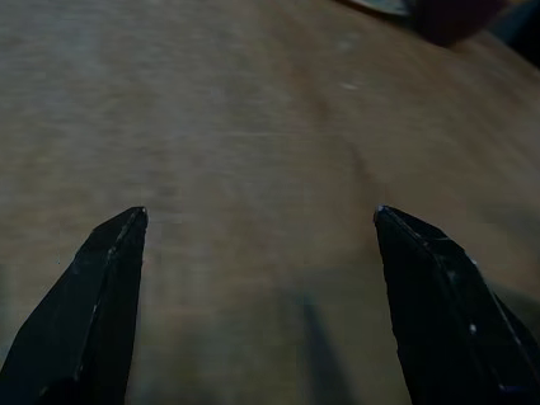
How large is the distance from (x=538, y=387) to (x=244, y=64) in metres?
0.23

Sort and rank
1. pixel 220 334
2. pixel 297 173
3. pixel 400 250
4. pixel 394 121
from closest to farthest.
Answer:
pixel 400 250
pixel 220 334
pixel 297 173
pixel 394 121

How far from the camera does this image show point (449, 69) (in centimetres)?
45.9

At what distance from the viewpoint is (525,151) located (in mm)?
372

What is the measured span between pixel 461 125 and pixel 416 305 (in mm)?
293

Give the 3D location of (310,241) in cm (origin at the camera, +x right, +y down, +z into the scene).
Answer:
(1.4, 1.4, 18.4)

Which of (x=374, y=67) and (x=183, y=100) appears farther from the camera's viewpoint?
(x=374, y=67)

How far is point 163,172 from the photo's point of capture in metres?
0.17

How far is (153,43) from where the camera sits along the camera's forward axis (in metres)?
0.25

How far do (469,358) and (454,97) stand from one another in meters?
0.36

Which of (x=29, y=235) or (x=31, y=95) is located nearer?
(x=29, y=235)

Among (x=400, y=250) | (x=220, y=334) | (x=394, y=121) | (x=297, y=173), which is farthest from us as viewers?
(x=394, y=121)

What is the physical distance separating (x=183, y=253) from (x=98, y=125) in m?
0.06

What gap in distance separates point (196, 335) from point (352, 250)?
79 millimetres

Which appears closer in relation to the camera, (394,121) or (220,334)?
(220,334)

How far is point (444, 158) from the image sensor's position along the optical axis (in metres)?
0.30

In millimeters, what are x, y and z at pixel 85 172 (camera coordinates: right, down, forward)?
(-60, -10, 157)

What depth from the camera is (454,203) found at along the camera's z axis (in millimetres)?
258

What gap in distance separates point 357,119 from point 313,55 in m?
0.07

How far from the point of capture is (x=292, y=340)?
147 mm

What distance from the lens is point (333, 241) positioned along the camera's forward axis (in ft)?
0.62

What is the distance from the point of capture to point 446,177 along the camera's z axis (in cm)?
27.9

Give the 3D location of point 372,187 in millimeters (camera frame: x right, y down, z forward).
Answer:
(46, -7, 234)
